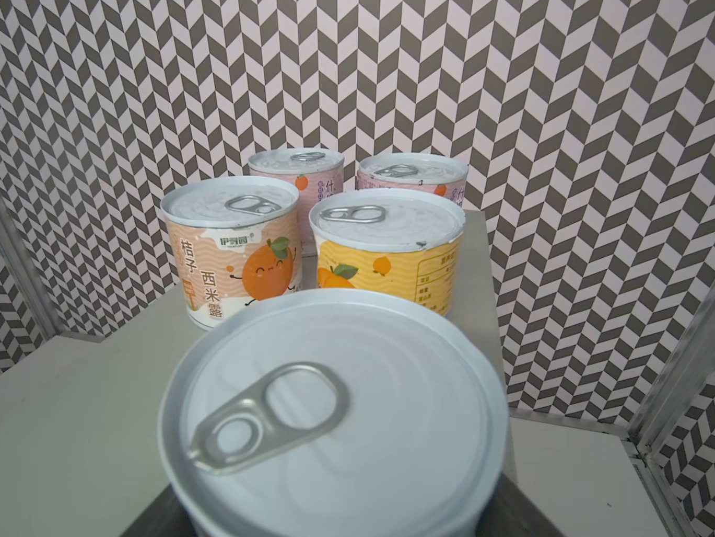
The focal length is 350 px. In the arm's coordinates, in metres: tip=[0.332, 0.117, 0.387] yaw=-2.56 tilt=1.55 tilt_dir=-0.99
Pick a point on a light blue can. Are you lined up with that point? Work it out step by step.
Light blue can: at (336, 412)
Going straight down, the gripper lands at: (321, 495)
Error right in the picture: about 0.003 m
Error up in the picture: about -0.006 m, ignoring height (the point only appears above the landing spot because of the viewpoint)
Picture right, in the arm's axes = (cos(yaw), sin(yaw)) = (cos(-2.56), sin(-2.56)) = (-0.836, -0.549)
Picture up, in the arm's axes = (-sin(yaw), cos(yaw)) = (0.549, -0.836)
Move = error right * picture right + error up * picture up = 0.003 * (-0.836, -0.549) + (-0.006) * (0.549, -0.836) = (-0.006, 0.003) m
Target = tip + move = (0.332, 0.117) + (-0.006, 0.003) = (0.326, 0.120) m
Length of the move = sqrt((-0.006)^2 + 0.003^2) = 0.007 m
Lined up (within 0.02 m)? 0.007 < 0.02, so yes
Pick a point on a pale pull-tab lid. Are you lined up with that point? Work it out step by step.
Pale pull-tab lid: at (346, 214)
Going straight down, the gripper lands at: (321, 495)
Error right in the picture: about 0.014 m
Error up in the picture: about 0.110 m
Picture right, in the arm's axes = (cos(yaw), sin(yaw)) = (cos(-2.56), sin(-2.56)) = (-0.836, -0.549)
Picture up, in the arm's axes = (-sin(yaw), cos(yaw)) = (0.549, -0.836)
Move = error right * picture right + error up * picture up = 0.014 * (-0.836, -0.549) + 0.110 * (0.549, -0.836) = (0.049, -0.100) m
Target = tip + move = (0.332, 0.117) + (0.049, -0.100) = (0.381, 0.017) m
Length of the move = sqrt(0.049^2 + (-0.100)^2) = 0.111 m
Lined up (within 0.02 m)? 0.111 >= 0.02, so no
